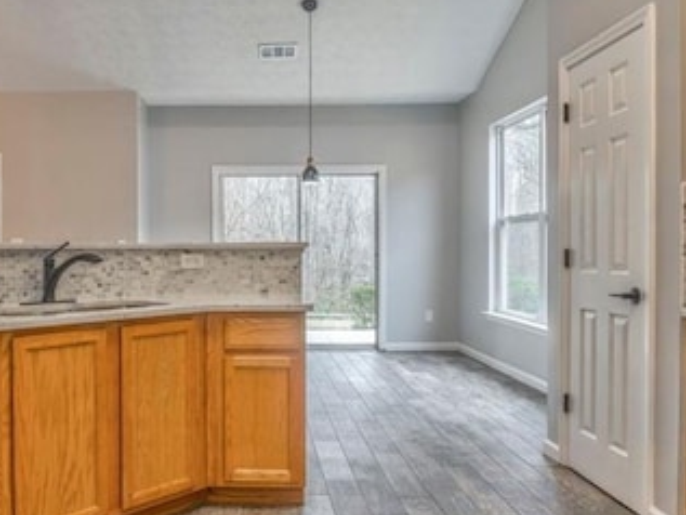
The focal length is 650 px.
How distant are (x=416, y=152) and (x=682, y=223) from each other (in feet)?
15.7

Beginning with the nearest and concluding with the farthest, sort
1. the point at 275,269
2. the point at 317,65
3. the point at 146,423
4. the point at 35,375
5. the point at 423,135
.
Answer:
the point at 35,375, the point at 146,423, the point at 275,269, the point at 317,65, the point at 423,135

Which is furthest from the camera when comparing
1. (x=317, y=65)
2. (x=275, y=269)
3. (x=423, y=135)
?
(x=423, y=135)

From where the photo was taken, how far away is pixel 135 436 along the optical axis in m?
2.51

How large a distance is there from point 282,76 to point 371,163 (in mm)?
1471

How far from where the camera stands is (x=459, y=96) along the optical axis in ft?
23.7

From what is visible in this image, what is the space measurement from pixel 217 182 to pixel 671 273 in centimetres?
514

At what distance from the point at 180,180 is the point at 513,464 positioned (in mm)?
4812

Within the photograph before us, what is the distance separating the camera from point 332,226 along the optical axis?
292 inches

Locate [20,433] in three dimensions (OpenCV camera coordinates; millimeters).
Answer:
(-1111, 609, 2097)

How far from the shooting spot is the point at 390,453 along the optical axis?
3.71 m

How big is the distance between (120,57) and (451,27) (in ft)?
9.85

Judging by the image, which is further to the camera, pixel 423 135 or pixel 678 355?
pixel 423 135

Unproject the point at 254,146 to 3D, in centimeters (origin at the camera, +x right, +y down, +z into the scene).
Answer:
(-102, -124, 720)

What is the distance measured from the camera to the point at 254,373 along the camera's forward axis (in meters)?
2.86

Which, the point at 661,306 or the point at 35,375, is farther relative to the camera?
the point at 661,306

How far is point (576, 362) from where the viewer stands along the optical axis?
3499 mm

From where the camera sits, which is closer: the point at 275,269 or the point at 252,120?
the point at 275,269

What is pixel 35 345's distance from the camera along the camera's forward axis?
7.06 ft

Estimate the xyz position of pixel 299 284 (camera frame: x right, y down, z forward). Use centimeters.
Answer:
(-23, 13, 323)

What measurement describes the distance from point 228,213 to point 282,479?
4683 millimetres

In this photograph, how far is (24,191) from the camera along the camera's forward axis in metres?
6.19

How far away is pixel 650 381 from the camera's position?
9.54 ft
